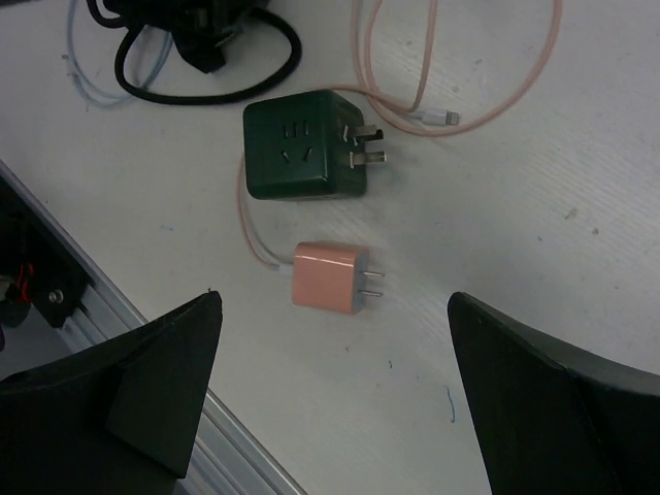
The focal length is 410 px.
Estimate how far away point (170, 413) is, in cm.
10.5
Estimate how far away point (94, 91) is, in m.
0.360
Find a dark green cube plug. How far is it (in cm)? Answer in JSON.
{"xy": [305, 138], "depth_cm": 21.6}
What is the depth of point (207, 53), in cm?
27.8
